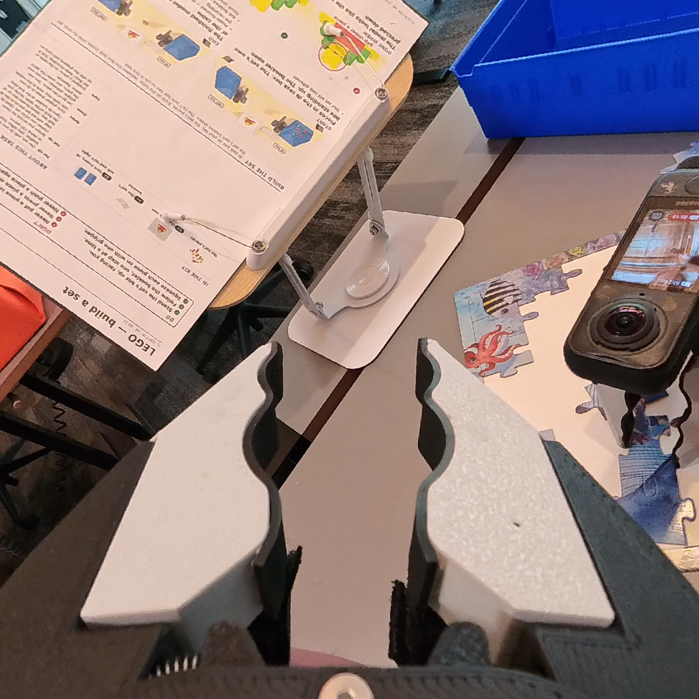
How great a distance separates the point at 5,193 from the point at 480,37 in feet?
1.775

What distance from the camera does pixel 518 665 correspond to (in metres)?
0.059

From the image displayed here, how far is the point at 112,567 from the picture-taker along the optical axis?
0.065 metres

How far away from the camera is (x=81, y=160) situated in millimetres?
426

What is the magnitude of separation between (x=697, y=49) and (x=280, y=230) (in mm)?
375

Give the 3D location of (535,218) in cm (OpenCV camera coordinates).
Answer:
(20.4, -13.8, 50.7)

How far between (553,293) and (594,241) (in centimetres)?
6.7

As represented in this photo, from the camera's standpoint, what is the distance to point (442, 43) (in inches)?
100.37

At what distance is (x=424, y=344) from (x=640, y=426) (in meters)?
0.283

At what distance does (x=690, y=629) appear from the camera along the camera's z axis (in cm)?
5.6

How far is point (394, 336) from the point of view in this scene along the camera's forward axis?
0.515 meters

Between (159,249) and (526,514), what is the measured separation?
417 mm

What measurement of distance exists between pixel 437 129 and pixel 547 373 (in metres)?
0.464

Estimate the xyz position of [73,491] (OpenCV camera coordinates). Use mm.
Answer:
(-1324, 697, 2109)

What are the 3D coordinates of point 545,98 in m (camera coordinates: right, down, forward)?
(0.215, -0.268, 0.521)

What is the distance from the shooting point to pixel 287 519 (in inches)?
17.67

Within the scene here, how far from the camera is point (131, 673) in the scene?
5.2 cm

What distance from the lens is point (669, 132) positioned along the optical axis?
477mm
